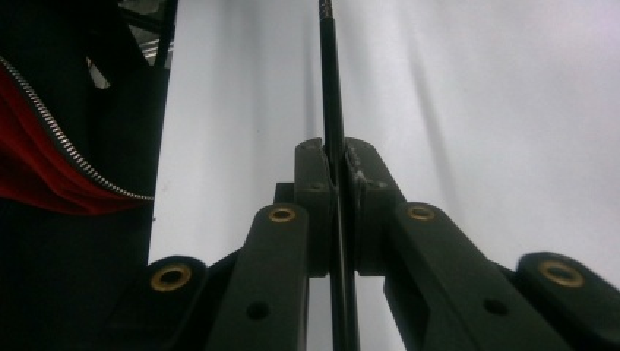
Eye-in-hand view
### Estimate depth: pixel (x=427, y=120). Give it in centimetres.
17.5 centimetres

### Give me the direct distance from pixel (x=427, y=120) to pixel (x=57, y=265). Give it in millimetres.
217 millimetres

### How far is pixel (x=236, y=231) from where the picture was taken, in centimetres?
17.3 centimetres

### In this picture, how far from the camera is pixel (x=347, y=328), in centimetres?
7.6 centimetres

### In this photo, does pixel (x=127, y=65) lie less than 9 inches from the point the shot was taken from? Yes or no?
No

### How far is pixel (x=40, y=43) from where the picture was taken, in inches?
8.6 inches

